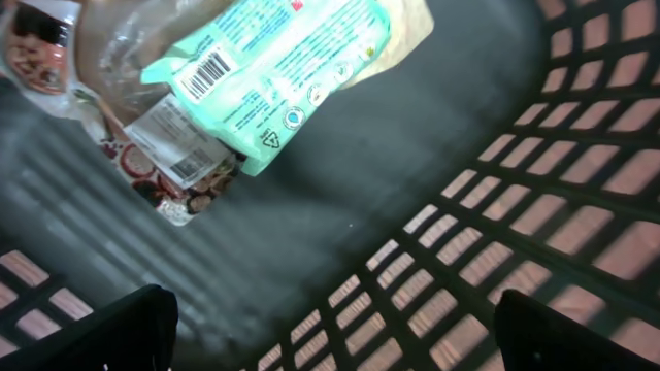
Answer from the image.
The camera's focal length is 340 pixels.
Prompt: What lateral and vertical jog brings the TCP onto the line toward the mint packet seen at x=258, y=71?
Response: Just 1.5 inches to the left and 1.9 inches up.

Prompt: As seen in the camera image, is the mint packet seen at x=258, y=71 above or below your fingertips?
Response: In the camera image, the mint packet seen at x=258, y=71 is above the fingertips.

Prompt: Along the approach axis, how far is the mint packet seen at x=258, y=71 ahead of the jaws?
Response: 4.4 inches forward.

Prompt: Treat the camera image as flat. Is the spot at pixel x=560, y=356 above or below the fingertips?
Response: In the camera image, the spot at pixel x=560, y=356 is below the fingertips.

